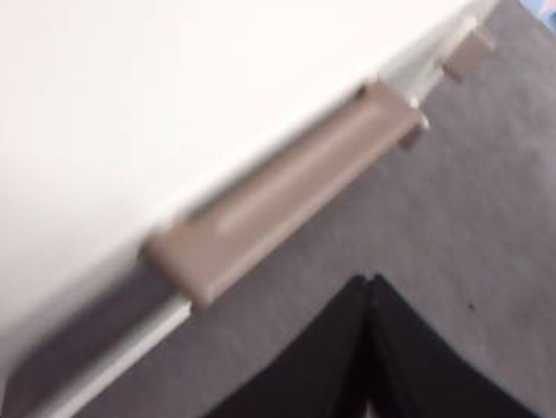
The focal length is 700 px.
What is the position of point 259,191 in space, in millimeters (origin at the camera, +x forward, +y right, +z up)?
(252, -7, 6)

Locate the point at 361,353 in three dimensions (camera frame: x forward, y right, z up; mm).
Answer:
(110, 13, -22)

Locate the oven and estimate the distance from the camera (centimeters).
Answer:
(93, 17), 24.6 centimeters

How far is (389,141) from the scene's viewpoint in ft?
0.959

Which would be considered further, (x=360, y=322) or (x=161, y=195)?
(x=161, y=195)

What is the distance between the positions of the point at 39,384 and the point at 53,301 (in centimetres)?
10.4

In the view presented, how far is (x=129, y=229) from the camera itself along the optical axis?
21.3 centimetres

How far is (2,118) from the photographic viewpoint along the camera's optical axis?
0.216m

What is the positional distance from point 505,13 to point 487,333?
1.261ft

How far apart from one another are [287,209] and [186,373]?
0.619ft

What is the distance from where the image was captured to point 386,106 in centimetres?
30.1

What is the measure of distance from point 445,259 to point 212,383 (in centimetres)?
19.8

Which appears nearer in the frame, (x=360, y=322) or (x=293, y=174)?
(x=360, y=322)

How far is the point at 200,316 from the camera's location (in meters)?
0.429

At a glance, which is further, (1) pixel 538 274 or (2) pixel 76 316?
(1) pixel 538 274

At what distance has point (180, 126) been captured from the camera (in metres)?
0.237

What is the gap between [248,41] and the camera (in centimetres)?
26.6

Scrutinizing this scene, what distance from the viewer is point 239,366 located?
1.381ft
